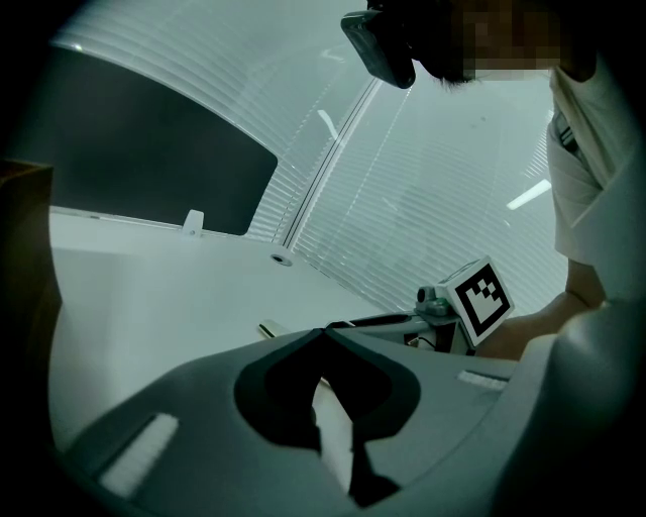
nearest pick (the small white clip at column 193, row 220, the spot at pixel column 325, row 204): The small white clip at column 193, row 220.
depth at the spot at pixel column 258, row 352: 2.5 inches.
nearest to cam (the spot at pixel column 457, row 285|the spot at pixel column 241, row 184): The spot at pixel column 457, row 285.
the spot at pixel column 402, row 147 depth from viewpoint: 18.0 inches.
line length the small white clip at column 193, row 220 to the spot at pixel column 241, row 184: 5.5 inches.
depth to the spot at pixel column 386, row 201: 18.8 inches.
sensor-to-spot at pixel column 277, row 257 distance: 16.8 inches.
